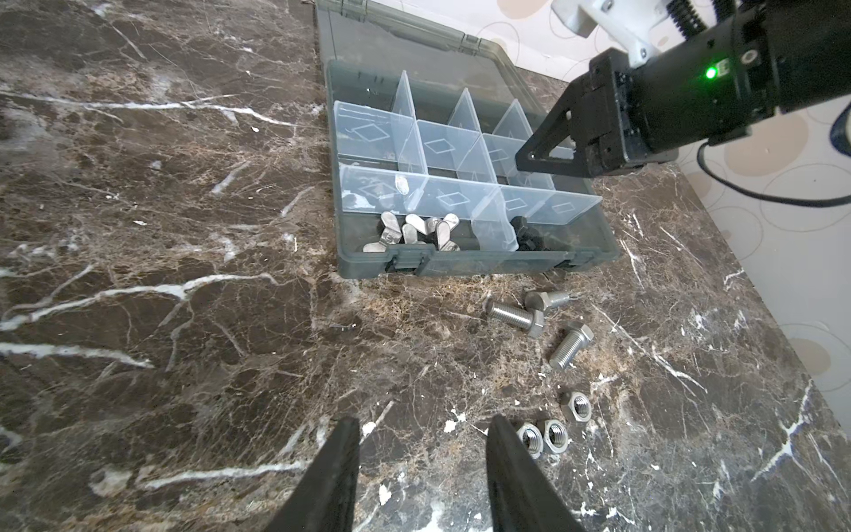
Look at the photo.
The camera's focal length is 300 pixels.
The screw at pixel [580, 335] is placed, relative to the grey translucent plastic organiser box at pixel [376, 135], to the right in this shot.
To line the silver nut at pixel [533, 433] up with the gripper, the robot's other arm would have to move it in this image to the left.
Vertical direction in the photo, the screw at pixel [580, 335] to the silver nut at pixel [533, 433]: down.
